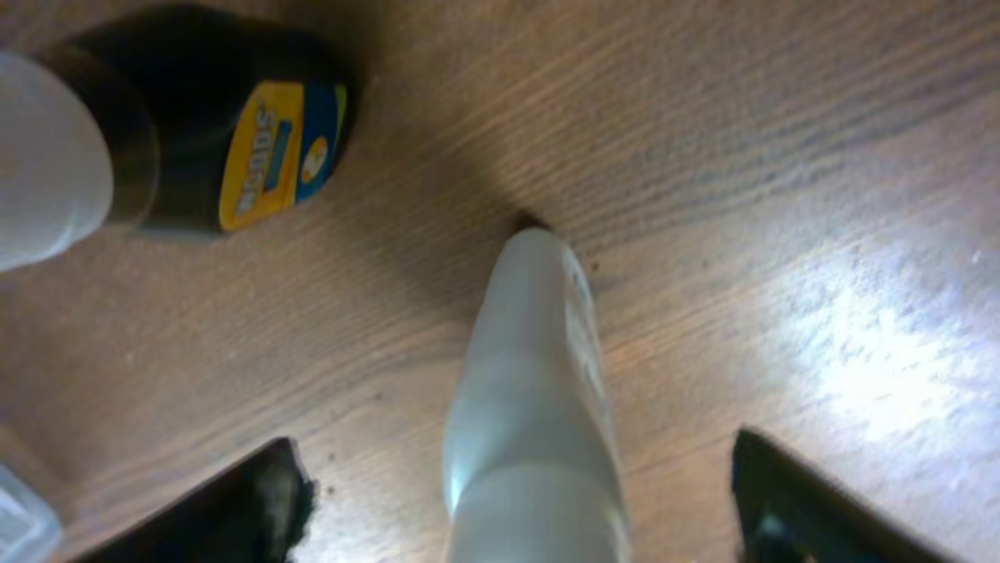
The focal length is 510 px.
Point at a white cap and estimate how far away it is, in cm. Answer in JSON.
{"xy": [57, 185], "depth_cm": 6.8}
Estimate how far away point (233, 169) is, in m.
0.11
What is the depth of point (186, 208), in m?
0.10
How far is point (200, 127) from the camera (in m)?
0.09
